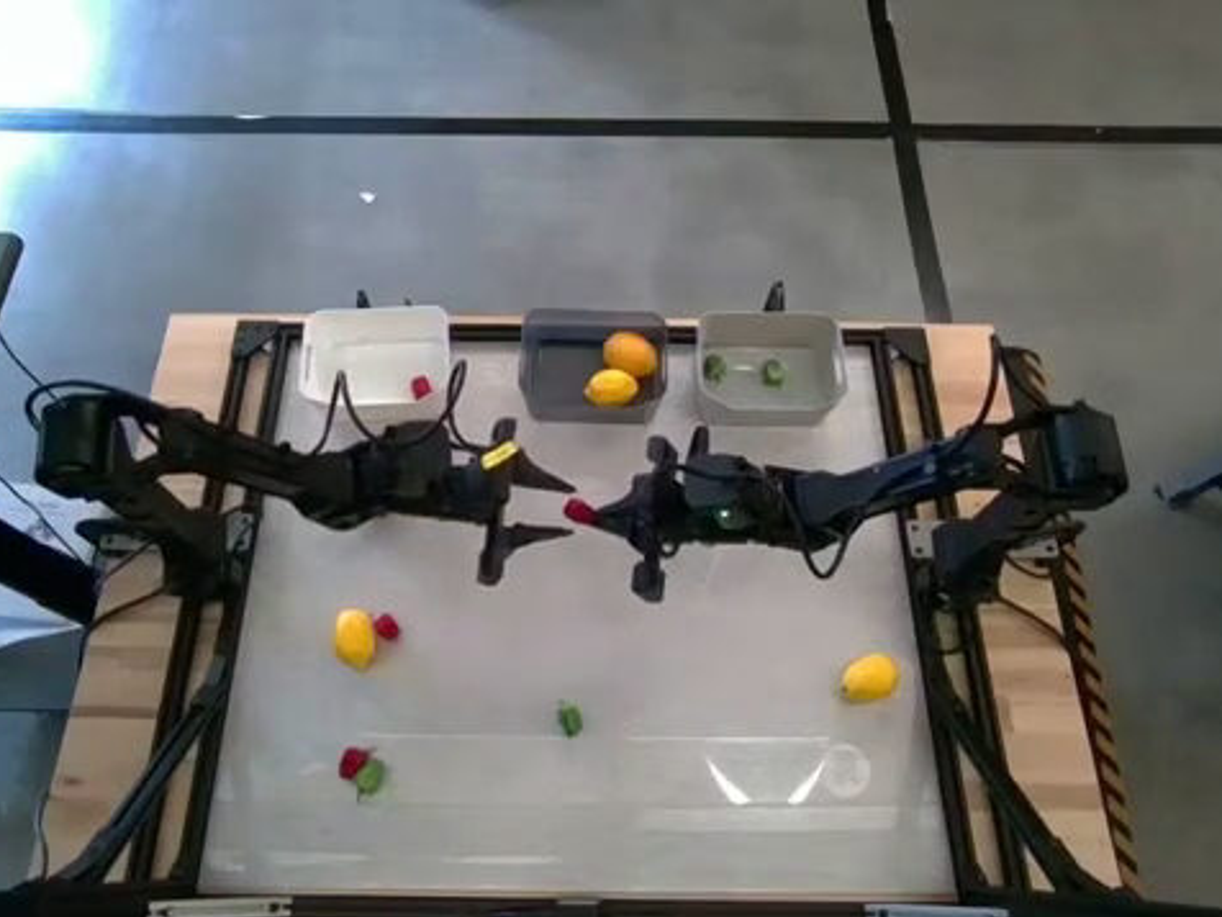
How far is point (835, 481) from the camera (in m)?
0.807
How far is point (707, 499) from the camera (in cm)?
79.0
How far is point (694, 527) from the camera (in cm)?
86.4
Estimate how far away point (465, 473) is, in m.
0.871
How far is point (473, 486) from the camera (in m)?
0.846
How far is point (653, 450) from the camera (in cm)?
91.7
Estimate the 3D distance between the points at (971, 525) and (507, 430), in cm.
51.4
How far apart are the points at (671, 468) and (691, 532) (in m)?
0.090
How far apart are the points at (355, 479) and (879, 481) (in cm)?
52.0
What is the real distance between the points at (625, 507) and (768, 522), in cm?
17.2
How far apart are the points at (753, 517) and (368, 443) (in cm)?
40.3
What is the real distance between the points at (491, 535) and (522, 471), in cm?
7.7
